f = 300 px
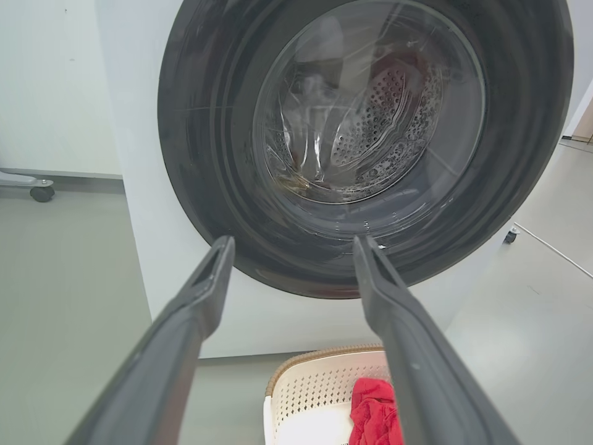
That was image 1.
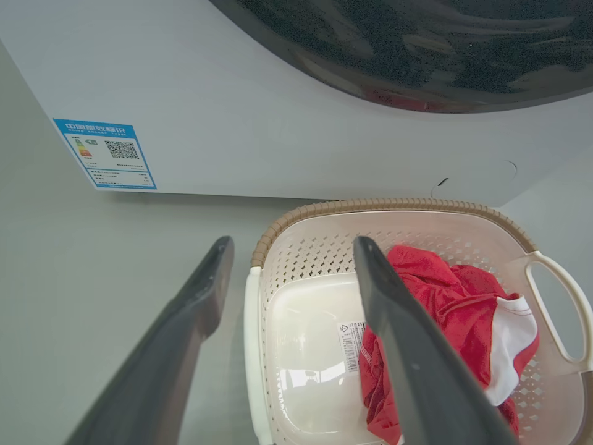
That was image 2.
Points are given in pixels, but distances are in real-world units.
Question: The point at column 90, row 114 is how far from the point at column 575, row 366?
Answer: 47.2 centimetres

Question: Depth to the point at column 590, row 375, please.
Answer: 23.5 centimetres

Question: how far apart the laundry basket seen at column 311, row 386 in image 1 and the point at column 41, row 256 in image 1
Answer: 71.3 centimetres

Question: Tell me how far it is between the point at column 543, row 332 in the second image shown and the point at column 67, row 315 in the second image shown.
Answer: 47.6 centimetres

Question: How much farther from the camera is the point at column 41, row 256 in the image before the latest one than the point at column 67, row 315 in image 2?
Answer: 40.8 centimetres

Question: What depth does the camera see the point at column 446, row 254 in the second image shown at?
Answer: 35.0 centimetres

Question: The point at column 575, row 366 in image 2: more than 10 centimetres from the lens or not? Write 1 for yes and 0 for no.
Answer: 1

